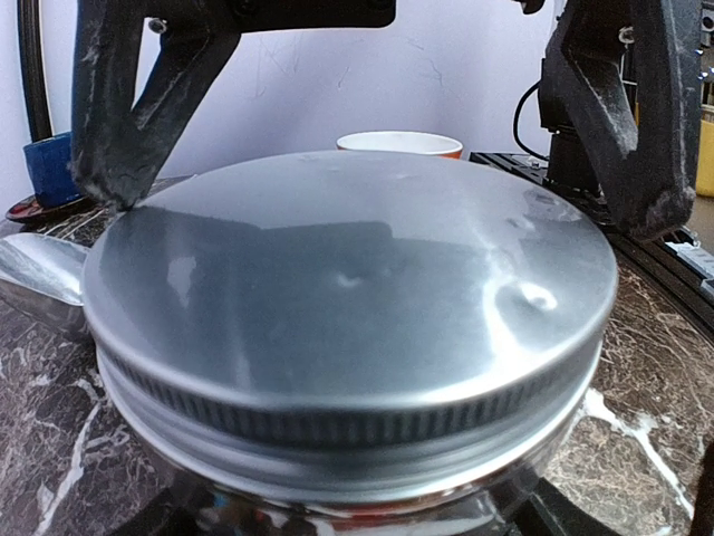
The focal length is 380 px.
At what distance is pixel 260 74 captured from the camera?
1.616ft

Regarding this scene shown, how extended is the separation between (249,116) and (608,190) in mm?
535

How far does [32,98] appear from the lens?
447 millimetres

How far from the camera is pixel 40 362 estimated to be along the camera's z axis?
16.1 cm

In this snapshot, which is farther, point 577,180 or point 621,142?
point 577,180

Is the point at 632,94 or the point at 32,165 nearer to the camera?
the point at 632,94

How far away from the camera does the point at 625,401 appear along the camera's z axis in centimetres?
13.4

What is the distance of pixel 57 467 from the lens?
108mm

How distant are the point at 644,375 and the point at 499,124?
515 mm

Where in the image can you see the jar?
(335, 508)

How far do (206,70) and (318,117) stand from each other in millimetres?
471

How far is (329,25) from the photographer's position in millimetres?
102

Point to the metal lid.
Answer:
(346, 280)

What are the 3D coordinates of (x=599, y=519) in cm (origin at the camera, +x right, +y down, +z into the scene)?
(8.5, 8.5, 9.1)

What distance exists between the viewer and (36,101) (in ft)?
1.49

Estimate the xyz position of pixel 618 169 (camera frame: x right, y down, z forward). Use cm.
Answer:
(5.4, -2.0, 6.1)

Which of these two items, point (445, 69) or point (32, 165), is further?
point (445, 69)

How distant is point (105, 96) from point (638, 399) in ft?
0.69

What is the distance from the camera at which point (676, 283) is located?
8.53 inches
